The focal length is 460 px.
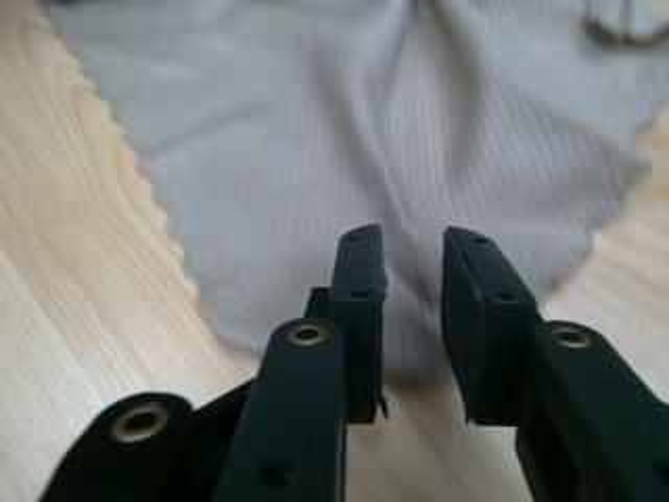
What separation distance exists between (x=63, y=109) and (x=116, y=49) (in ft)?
0.10

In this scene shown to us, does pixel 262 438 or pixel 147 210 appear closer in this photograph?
pixel 262 438

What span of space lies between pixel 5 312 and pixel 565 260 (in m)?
0.15

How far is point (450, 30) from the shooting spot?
165mm

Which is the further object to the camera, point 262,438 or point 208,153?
point 208,153

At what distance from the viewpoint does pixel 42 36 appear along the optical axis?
7.21 inches

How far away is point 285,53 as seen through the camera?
0.550ft

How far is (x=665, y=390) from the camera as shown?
0.10 metres

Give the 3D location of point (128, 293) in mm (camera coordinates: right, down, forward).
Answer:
(-56, 12, 130)

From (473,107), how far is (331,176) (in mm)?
55

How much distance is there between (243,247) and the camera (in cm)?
13.3

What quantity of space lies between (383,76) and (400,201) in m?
0.05

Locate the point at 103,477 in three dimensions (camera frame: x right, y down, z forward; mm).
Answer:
(-25, 25, 52)

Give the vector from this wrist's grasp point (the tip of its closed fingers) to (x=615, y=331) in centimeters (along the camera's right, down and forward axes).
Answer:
(5.5, 1.5, 0.1)

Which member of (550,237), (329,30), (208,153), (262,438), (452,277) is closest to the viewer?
(262,438)

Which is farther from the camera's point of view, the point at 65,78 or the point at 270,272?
the point at 65,78

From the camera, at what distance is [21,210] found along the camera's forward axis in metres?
0.15

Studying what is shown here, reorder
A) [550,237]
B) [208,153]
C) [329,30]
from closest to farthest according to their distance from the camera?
1. [550,237]
2. [208,153]
3. [329,30]

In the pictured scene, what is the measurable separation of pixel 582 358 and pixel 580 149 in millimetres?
101

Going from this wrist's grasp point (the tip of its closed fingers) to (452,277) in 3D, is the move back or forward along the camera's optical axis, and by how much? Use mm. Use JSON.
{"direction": "back", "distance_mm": 22}

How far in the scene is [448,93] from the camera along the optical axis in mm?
154

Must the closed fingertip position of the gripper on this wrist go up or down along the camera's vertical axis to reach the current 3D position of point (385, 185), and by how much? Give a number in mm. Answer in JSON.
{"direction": "up", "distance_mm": 27}

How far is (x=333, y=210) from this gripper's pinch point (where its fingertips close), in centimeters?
3.7

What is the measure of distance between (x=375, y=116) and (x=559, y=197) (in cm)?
6.4

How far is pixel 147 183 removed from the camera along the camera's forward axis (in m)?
0.15

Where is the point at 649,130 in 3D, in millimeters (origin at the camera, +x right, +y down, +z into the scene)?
(104, -40, 140)

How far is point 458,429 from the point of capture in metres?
0.11
